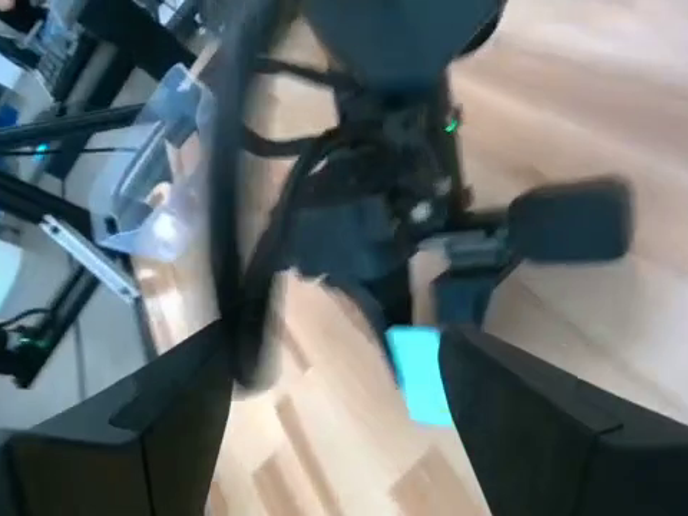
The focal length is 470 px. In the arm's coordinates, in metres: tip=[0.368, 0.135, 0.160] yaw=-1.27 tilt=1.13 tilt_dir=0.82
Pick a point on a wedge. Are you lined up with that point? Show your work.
Wedge: at (419, 376)
Spot straight below the gripper: (588, 438)
Offset right in the image ≈ -0.067 m
Offset up in the image ≈ 0.040 m
Image right, in the arm's axes = (cos(yaw), sin(yaw)) = (cos(-1.27), sin(-1.27)) = (0.296, -0.955)
Image up, in the arm's axes = (-sin(yaw), cos(yaw)) = (0.955, 0.296)
Move = offset right × image right + offset up × image up = -0.067 × (0.296, -0.955) + 0.040 × (0.955, 0.296) = (0.018, 0.076) m
Target = tip + move = (0.368, 0.135) + (0.018, 0.076) = (0.386, 0.211) m
Distance to move = √(0.018² + 0.076²) = 0.078 m
Lined up (within 0.02 m)? 0.078 ≥ 0.02, so no
